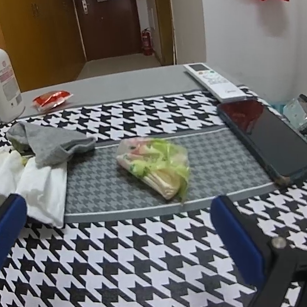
the green plastic packet at (153, 161) depth: 20.6 cm.
the phone at (267, 136) depth: 24.5 cm.
the white cloth at (24, 179) depth: 17.7 cm.
